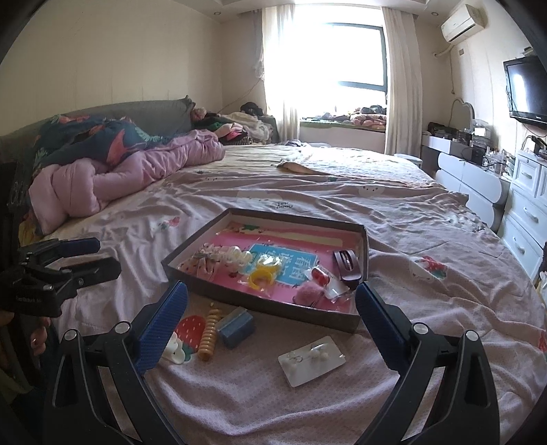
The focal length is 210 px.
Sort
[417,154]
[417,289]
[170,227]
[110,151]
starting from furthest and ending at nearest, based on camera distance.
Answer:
[417,154] → [110,151] → [170,227] → [417,289]

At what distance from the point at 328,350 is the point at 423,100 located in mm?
3136

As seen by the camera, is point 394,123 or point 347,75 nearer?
point 394,123

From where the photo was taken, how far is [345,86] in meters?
2.608

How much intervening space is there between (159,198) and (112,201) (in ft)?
1.142

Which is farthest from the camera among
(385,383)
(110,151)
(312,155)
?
(312,155)

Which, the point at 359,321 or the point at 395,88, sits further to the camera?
the point at 395,88

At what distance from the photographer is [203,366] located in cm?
18.2

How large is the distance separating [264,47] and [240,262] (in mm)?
3141

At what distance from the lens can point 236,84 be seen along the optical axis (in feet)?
8.810

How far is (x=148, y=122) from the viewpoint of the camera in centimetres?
159.2

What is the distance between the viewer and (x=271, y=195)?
0.634m

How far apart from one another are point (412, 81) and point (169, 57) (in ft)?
9.936

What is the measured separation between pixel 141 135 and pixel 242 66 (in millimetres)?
2559

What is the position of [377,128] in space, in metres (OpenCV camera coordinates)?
(1.382, -1.248, 2.386)

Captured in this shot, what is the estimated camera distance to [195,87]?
7.489 ft

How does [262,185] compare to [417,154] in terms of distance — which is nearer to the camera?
[262,185]

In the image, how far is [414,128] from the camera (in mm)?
2109

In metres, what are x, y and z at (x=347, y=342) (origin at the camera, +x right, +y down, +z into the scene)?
(0.086, 0.138, 0.207)

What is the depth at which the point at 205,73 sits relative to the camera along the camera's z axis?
237.8 cm

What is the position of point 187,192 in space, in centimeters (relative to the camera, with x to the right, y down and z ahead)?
(-31.4, -11.2, 73.0)

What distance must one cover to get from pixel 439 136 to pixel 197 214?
2.824 metres

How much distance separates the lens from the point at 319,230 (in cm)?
42.4
